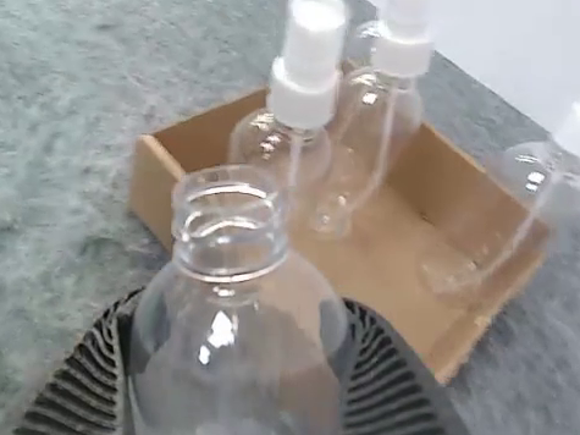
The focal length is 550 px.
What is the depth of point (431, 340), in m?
0.327
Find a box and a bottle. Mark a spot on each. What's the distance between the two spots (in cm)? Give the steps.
Box: at (371, 265), depth ≈ 35.1 cm
Bottle: at (241, 329), depth ≈ 10.2 cm
Difference across the image ≈ 7.3 cm
Depth difference = 35.1 − 10.2 = 24.9 cm
Distance = √(difference across the image² + depth difference²) = √(7.3² + 24.9²) = 25.9 cm
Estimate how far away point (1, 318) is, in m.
0.274
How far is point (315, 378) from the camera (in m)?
0.105
